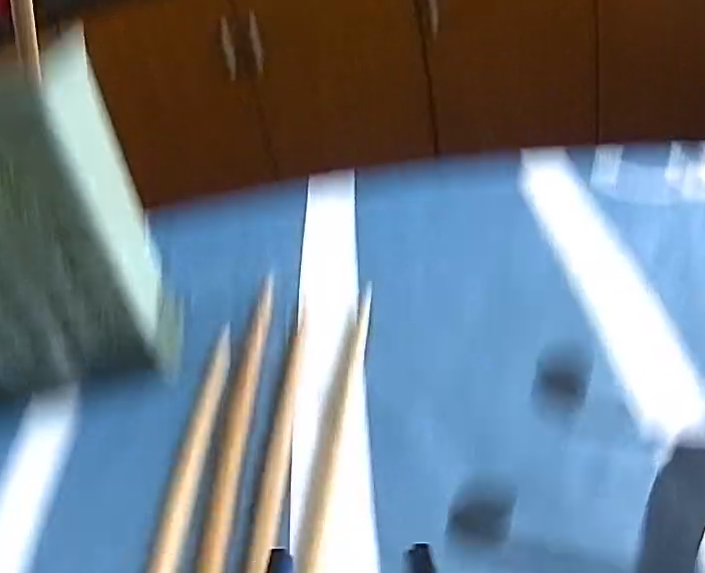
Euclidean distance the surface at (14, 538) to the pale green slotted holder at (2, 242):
4.5 inches
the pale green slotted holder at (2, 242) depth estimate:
8.2 inches
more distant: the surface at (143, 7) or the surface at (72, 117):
the surface at (143, 7)
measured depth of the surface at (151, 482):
8.4 inches
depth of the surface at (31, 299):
8.9 inches
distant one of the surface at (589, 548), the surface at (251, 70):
the surface at (251, 70)
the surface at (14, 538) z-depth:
7.8 inches
